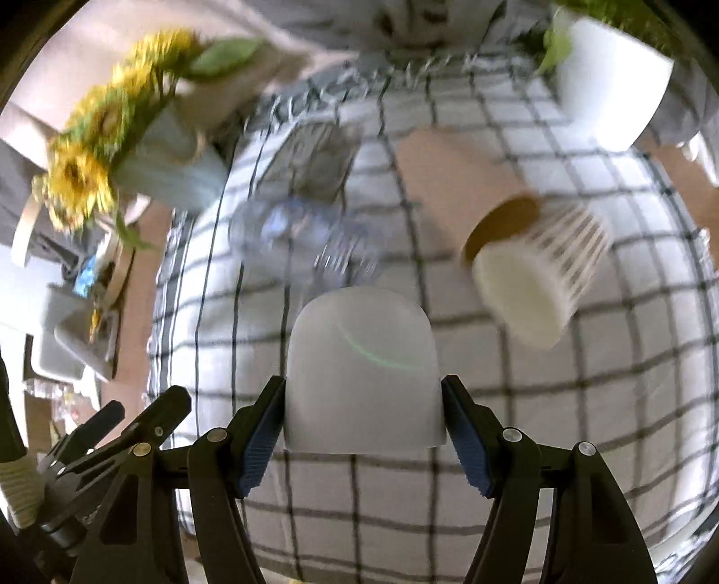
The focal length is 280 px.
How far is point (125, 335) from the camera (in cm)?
35.1
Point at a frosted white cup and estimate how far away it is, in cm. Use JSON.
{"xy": [363, 390], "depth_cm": 9.3}
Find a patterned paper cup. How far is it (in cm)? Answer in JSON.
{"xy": [533, 278], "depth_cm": 12.7}
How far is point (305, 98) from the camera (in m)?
0.311
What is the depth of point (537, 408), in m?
0.154
